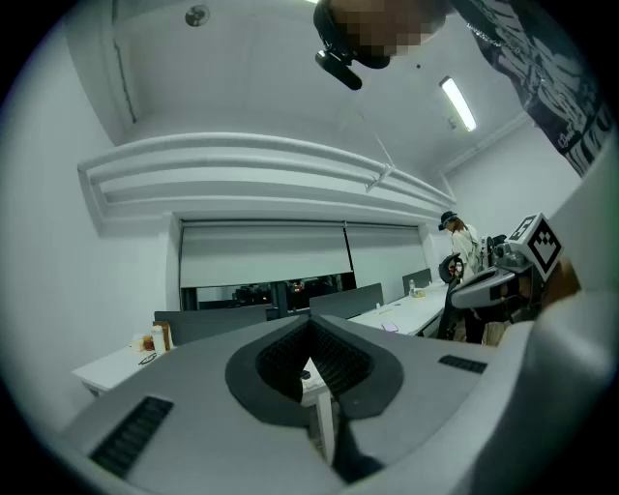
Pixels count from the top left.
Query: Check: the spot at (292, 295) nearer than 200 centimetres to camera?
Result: Yes
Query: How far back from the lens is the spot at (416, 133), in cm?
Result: Maybe 178.8 centimetres.
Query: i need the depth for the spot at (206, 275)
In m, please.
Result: The camera is 1.106 metres from the spot at (206, 275).
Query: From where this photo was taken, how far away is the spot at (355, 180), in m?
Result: Around 1.290 metres.
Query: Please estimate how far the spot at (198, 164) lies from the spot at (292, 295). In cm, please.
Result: It's about 136.3 centimetres.
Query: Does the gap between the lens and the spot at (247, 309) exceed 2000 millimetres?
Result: No
